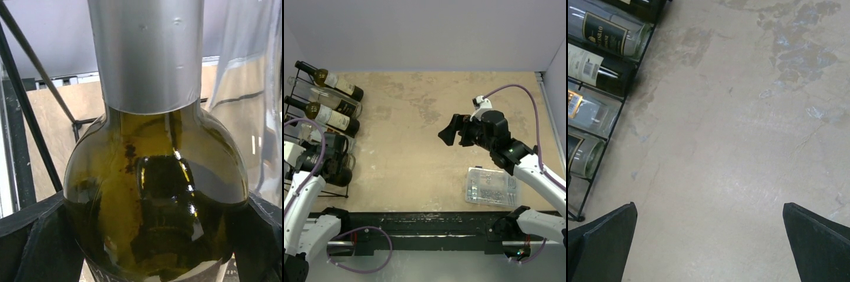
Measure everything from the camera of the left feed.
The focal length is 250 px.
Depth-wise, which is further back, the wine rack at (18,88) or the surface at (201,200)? The wine rack at (18,88), I'd say.
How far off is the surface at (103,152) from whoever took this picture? Roughly 3.5 inches from the viewpoint.
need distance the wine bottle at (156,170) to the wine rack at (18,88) Roughly 3.7 inches.
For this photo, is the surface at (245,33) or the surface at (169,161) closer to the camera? Going with the surface at (169,161).
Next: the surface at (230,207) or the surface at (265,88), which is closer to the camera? The surface at (230,207).
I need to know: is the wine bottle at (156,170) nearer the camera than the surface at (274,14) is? yes
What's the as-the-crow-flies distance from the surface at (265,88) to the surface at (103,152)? Looks like 4.7 inches.
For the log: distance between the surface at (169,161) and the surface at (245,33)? I'd say 4.0 inches.
